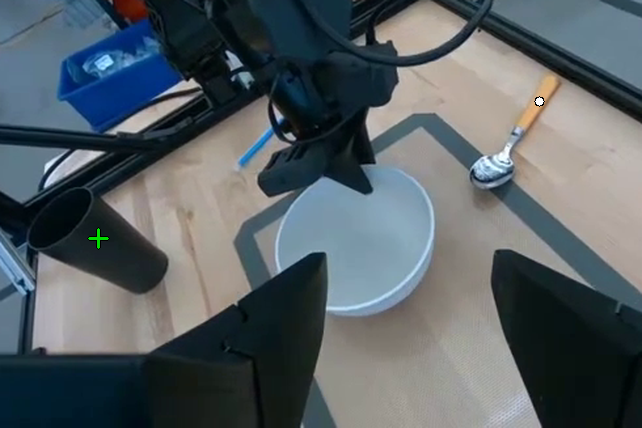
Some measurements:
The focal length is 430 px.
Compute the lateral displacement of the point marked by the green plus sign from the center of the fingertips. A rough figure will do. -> left by 29 cm
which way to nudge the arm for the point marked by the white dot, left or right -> right
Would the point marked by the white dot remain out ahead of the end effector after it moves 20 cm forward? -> yes
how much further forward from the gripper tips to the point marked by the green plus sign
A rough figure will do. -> 29 cm
